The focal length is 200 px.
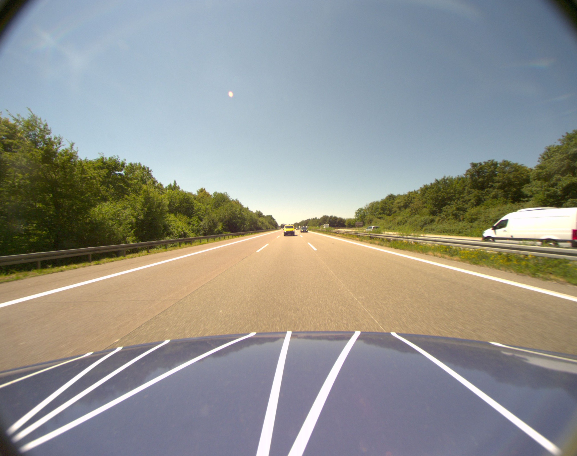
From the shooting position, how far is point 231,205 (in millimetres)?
48666

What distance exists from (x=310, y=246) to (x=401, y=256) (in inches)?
288

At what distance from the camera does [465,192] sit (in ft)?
145

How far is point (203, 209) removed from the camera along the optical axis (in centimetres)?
4134

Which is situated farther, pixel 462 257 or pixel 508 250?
pixel 462 257

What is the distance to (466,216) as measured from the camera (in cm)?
3587

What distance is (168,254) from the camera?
1353 cm

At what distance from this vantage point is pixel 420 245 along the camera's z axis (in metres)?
12.4

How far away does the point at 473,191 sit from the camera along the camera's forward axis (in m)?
39.4

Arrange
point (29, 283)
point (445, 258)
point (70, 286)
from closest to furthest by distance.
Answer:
point (70, 286), point (29, 283), point (445, 258)

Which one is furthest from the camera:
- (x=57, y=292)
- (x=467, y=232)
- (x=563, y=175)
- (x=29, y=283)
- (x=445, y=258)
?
(x=467, y=232)

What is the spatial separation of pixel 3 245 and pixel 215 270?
10.5m

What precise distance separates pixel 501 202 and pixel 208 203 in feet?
214

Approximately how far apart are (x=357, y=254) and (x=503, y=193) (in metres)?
41.5

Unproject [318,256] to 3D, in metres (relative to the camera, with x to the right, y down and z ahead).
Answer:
(1.52, 1.41, 10.79)

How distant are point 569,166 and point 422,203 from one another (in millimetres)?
34290

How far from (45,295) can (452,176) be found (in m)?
60.5

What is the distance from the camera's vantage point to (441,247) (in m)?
10.7

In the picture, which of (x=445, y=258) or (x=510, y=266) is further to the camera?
(x=445, y=258)

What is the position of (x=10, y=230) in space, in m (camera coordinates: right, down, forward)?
(-13.30, 0.02, 9.65)

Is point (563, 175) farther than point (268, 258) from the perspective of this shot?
Yes

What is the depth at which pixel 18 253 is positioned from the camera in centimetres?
1000

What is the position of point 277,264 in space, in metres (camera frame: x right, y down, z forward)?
(-0.53, 1.52, 9.02)
